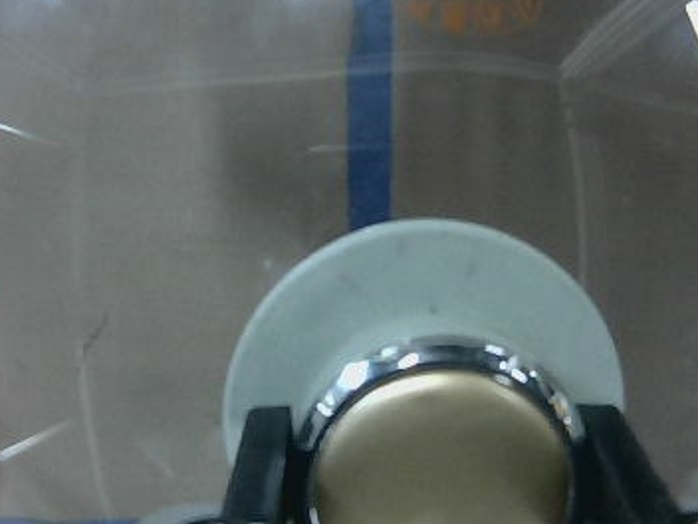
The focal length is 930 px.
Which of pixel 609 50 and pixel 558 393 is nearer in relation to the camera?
pixel 558 393

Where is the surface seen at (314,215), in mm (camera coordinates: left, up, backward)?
(8, 10, -201)

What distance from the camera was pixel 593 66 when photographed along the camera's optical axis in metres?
0.190

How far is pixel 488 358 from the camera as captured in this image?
13.2 centimetres

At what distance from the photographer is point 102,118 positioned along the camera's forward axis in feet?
0.647

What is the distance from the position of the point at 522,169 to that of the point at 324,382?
7.9cm

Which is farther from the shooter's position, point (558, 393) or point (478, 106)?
point (478, 106)

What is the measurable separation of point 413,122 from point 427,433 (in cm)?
8.4

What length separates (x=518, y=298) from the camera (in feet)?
0.482

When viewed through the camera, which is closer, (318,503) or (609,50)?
(318,503)

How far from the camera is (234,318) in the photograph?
0.207 metres

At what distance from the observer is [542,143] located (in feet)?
0.640

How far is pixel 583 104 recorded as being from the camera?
0.631 ft

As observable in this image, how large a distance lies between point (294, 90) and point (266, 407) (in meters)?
0.075

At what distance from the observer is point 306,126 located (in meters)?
0.197

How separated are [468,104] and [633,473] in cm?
9.3

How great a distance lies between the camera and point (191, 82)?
0.194 metres

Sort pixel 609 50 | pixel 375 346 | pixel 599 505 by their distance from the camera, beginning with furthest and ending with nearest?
pixel 609 50
pixel 375 346
pixel 599 505

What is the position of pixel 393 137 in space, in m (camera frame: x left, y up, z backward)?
(-0.010, 0.026, -0.197)

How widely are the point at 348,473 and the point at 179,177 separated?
9.0cm

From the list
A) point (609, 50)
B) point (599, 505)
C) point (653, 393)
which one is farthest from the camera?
point (653, 393)

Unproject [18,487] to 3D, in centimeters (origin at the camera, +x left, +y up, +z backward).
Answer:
(7.7, -5.2, -21.8)

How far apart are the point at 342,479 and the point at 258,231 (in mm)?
81
